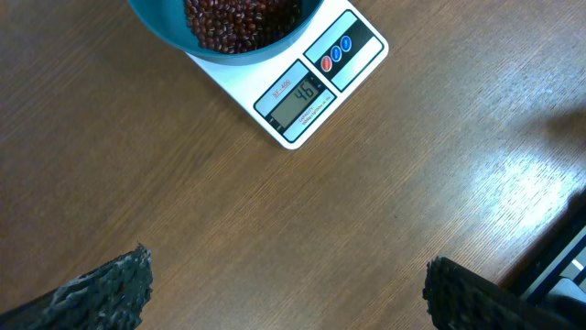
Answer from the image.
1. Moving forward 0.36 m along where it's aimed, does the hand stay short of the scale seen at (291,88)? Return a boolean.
False
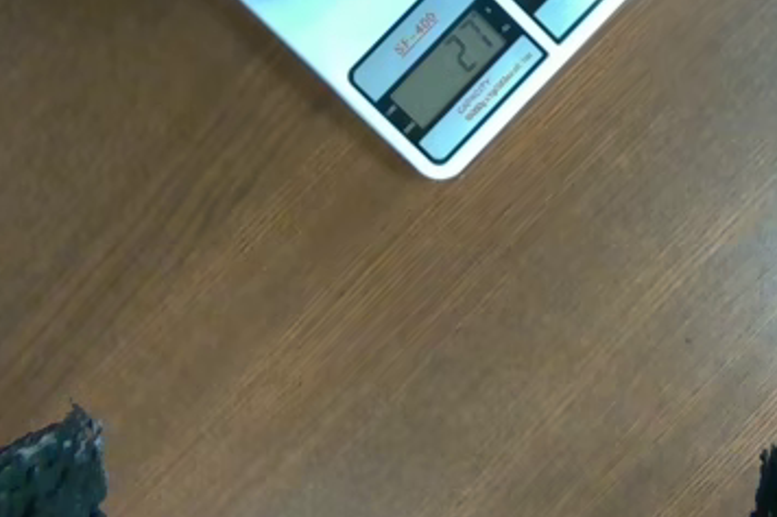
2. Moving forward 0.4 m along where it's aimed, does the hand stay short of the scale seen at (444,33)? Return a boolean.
False
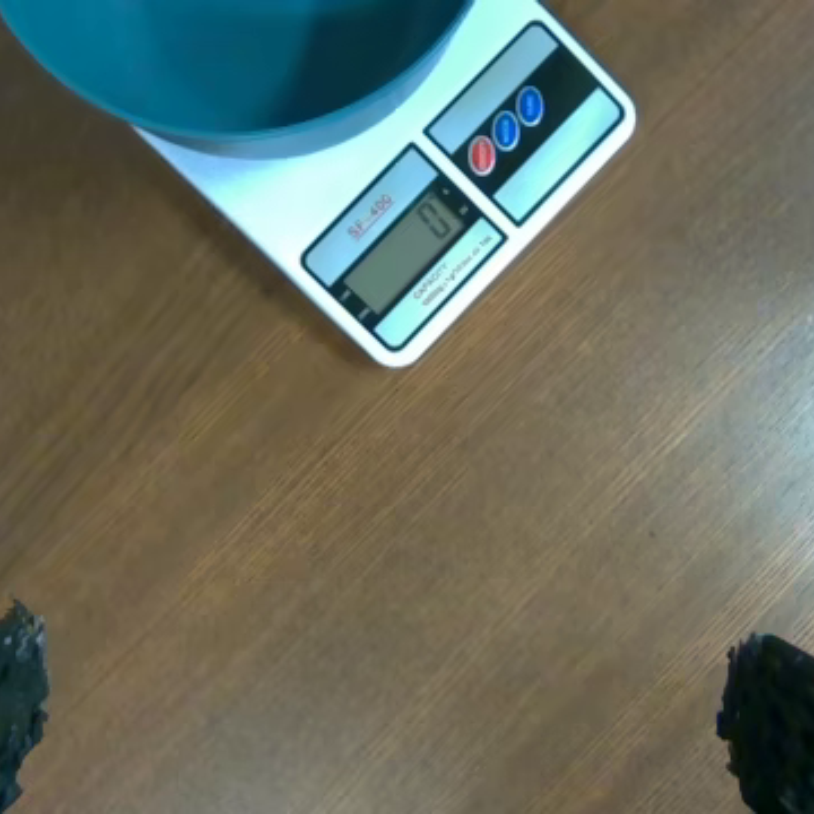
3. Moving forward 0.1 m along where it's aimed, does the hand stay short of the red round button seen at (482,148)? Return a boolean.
True
